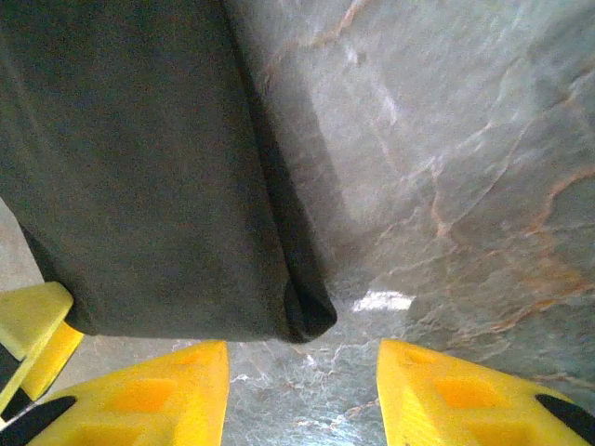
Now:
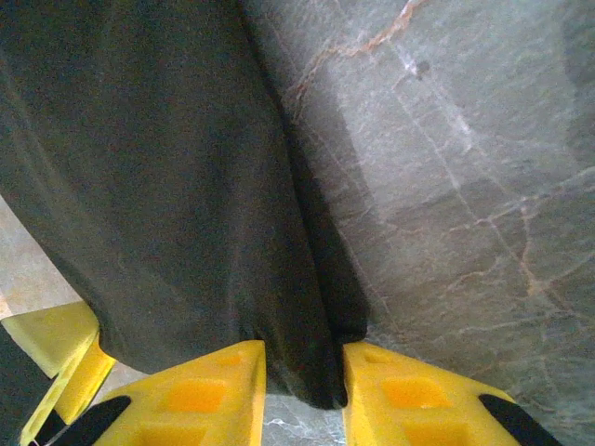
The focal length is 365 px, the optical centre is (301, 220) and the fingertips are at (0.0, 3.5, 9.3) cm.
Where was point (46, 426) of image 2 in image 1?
[12, 401]
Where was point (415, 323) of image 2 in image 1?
[356, 269]
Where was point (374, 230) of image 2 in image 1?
[325, 191]
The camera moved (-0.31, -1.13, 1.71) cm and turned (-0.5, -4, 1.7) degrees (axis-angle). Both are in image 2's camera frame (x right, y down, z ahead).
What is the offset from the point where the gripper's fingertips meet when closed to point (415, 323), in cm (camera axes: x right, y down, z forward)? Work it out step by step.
Match in image 1: (356, 269)
Lens distortion: small
With the camera's turn undone = (356, 269) rotated by (0.5, 4, -1.7) degrees = (384, 264)
Disparity in y = 264 - 323 = -59 px
Pixels from centre = 264 - 220 = 44 px
Depth = (focal length * move down - pixels from centre * move ahead) / disparity = (365 * (-1.13) - 44 * 1.71) / (-59) = (-412.45 - 75.24) / (-59) = -487.69 / (-59) = 8.3 cm
Right of the camera = (x - centre x) * depth / focal length = (415 - 301) * 8.3 / 365 = 2.6 cm
Down from the camera = (y - centre y) * depth / focal length = (323 - 220) * 8.3 / 365 = 2.3 cm
Offset = (right, down, depth) - fingertips = (2.6, 2.3, 8.3) - (0.0, 3.5, 9.3) = (2.6, -1.2, -1.0) cm
Would closing now pinch that exact spot? maybe
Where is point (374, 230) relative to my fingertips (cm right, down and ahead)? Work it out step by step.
Match in image 1: (325, 191)
Lens distortion: small
With the camera's turn undone = (325, 191) rotated by (0.5, 4, -1.7) degrees = (350, 186)
Disparity in y = 186 - 230 = -44 px
Pixels from centre = 186 - 220 = -34 px
Depth = (focal length * move down - pixels from centre * move ahead) / disparity = (365 * (-1.13) - (-34) * 1.71) / (-44) = (-412.45 - (-58.14)) / (-44) = -354.31 / (-44) = 8.1 cm
Right of the camera = (x - centre x) * depth / focal length = (374 - 301) * 8.1 / 365 = 1.6 cm
Down from the camera = (y - centre y) * depth / focal length = (230 - 220) * 8.1 / 365 = 0.2 cm
Offset = (right, down, depth) - fingertips = (1.6, 0.2, 8.1) - (0.0, 3.5, 9.3) = (1.6, -3.3, -1.2) cm
Would closing now pinch that exact spot? no
